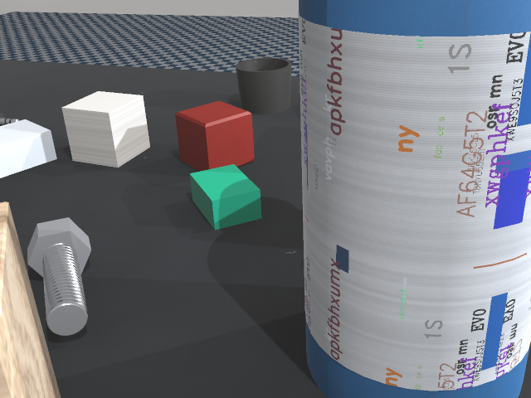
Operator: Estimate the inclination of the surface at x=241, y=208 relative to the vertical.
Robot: 0°
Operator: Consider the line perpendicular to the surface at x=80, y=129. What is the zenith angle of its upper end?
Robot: 90°
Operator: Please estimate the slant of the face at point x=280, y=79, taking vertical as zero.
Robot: 3°
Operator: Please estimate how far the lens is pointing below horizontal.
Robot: 27°
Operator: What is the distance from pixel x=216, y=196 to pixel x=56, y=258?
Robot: 67mm
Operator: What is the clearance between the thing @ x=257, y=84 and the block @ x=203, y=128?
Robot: 54mm
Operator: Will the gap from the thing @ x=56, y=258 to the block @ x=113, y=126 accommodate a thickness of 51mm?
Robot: Yes
